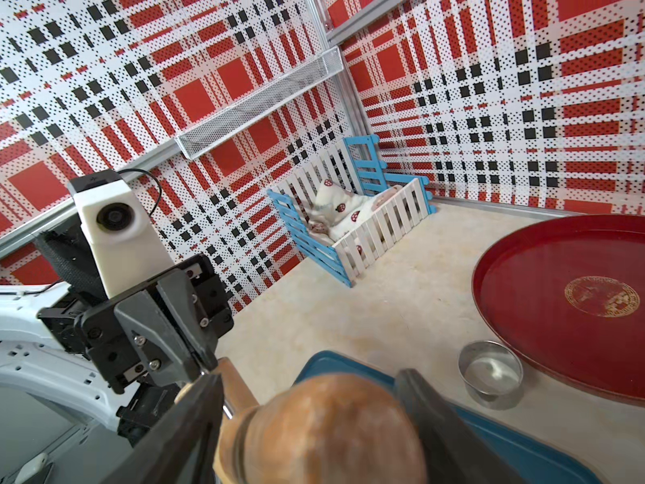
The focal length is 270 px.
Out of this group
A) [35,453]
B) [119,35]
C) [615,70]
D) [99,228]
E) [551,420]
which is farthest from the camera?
[35,453]

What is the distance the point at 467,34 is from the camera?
0.524 meters

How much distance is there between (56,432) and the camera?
0.642 meters

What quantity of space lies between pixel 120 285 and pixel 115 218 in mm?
51

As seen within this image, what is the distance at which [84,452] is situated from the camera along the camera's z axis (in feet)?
1.859

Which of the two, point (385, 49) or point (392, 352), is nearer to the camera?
point (392, 352)

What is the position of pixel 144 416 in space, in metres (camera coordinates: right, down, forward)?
(-0.264, 0.240, 0.386)

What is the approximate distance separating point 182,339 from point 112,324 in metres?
0.063

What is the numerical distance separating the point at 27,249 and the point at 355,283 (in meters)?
0.707

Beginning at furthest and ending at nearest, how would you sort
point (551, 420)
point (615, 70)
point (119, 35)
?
point (119, 35), point (615, 70), point (551, 420)

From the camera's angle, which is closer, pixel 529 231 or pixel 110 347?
pixel 110 347

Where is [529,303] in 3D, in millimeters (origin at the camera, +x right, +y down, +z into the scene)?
(316, 88, 440)

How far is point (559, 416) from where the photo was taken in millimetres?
329

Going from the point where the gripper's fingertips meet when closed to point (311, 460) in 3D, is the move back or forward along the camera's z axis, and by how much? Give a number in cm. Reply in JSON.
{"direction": "back", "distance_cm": 3.4}

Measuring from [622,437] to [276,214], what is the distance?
0.722 m

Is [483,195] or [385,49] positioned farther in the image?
[483,195]

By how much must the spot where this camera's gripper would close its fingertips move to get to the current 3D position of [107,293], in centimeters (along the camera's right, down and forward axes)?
(-15.5, -1.4, 9.6)

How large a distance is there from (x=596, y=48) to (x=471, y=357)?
1.512 ft

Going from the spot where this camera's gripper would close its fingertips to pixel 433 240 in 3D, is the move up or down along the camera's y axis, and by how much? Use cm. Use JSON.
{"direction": "up", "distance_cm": 5.4}

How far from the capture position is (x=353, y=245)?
629 millimetres

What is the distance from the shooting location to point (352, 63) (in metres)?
0.762

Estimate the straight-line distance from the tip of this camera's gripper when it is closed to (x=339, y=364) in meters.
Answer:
0.425

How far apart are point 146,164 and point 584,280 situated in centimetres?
83.3

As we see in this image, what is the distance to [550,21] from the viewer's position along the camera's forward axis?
436 millimetres

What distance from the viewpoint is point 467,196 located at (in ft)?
2.482

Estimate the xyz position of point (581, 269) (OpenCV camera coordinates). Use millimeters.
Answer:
(399, 40, 447)

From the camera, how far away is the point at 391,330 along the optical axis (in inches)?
19.89
